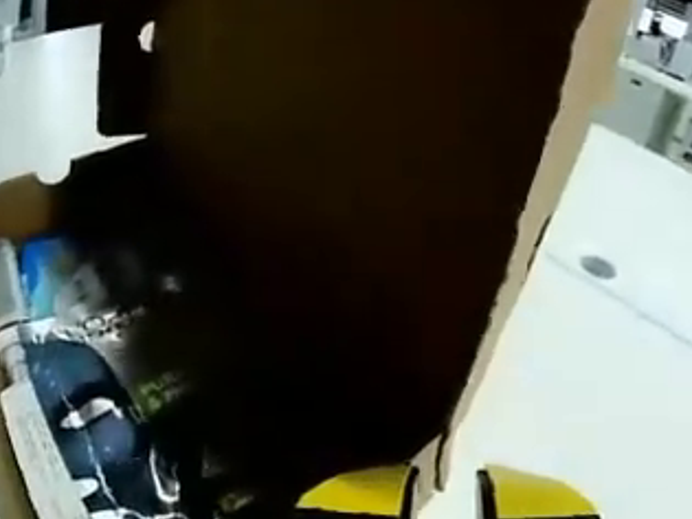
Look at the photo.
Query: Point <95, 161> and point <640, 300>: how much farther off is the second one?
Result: Approximately 7.6 cm
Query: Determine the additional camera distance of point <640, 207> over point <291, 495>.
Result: Approximately 39.2 cm
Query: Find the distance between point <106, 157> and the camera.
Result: Approximately 30.0 cm
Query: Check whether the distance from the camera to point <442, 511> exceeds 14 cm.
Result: Yes
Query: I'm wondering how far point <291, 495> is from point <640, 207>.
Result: Approximately 60.3 cm
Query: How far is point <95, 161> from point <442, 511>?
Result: Approximately 31.2 cm
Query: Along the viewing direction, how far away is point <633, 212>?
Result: Approximately 53.1 cm
